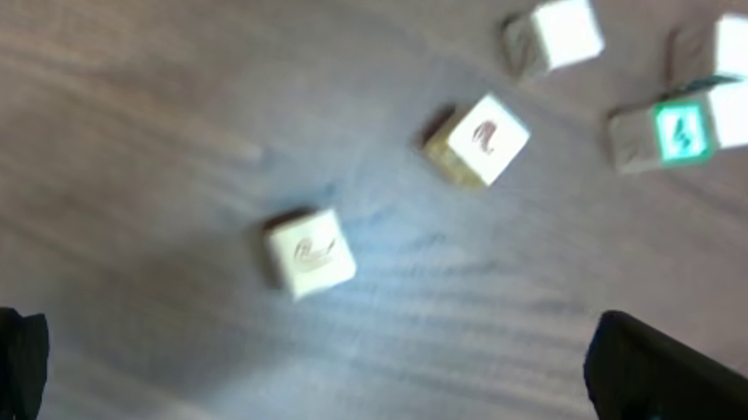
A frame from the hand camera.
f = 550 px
**Question:** How far must the fingertips go to be at the pale wooden cube at (307, 241)? Measure in meters.
**Answer:** approx. 0.140 meters

**Question:** How far are the fingers' ends from the pale J-printed cube at (553, 37)? Measure in meters.
**Answer:** approx. 0.232 meters

